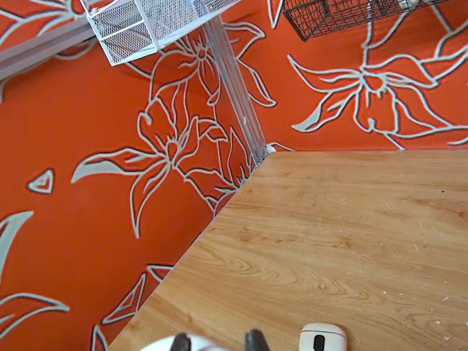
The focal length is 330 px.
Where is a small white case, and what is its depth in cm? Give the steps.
Pixel: (322, 342)
Opposite edges: (299, 343), (346, 347)
Apparent size = sqrt((346 - 299)**2 + (347 - 343)**2) = 47 px
Actual size ~ 5.3 cm
Depth = focal length * actual size / apparent size = 330 * 5.3 / 47 = 37.2 cm
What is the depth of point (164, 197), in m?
0.690
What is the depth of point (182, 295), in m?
0.564
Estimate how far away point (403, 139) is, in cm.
65.3
